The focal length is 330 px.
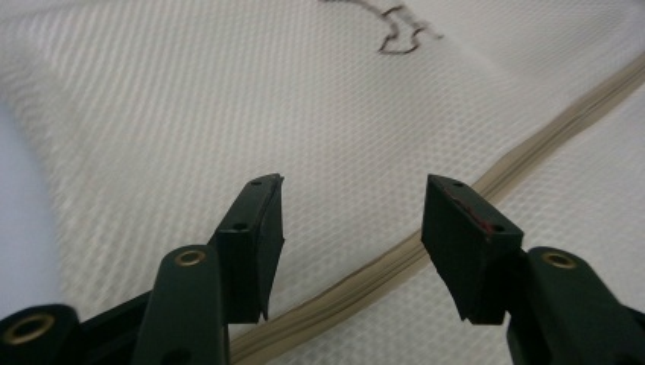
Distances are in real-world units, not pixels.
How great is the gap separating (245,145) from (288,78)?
56 millimetres

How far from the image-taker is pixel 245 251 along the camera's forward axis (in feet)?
0.238

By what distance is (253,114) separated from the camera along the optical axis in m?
0.192

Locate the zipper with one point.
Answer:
(534, 152)

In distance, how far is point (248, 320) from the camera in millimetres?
77

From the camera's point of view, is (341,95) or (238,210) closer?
(238,210)

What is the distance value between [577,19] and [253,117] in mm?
277

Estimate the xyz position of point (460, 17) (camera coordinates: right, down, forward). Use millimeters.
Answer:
(107, -129, 255)

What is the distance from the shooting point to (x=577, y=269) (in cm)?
6.3

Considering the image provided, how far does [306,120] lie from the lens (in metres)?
0.195

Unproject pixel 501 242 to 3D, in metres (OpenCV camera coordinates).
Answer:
(0.038, 0.013, 0.070)

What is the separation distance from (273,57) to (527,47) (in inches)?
7.63

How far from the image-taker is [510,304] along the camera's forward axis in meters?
0.071

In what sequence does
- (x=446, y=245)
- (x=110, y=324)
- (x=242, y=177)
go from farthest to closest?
(x=242, y=177)
(x=446, y=245)
(x=110, y=324)

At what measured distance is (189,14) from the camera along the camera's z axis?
0.211 m

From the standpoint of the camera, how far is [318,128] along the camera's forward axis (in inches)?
7.58

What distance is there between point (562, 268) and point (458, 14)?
0.823 ft

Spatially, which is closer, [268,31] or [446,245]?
[446,245]
